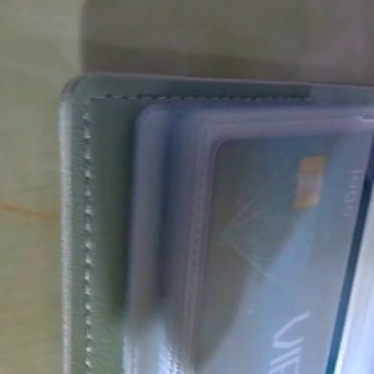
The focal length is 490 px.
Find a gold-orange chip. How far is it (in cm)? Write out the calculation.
Pixel: (312, 174)
Opposite edges: (305, 208), (313, 156)
Apparent size = sqrt((313 - 305)^2 + (208 - 156)^2) = 53 px
Physical size: about 1.1 cm
Depth = focal length * physical size / apparent size = 490 * 1.1 / 53 = 10.2 cm
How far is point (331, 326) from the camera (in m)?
0.133
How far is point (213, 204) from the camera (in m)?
0.088
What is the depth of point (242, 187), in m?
0.092
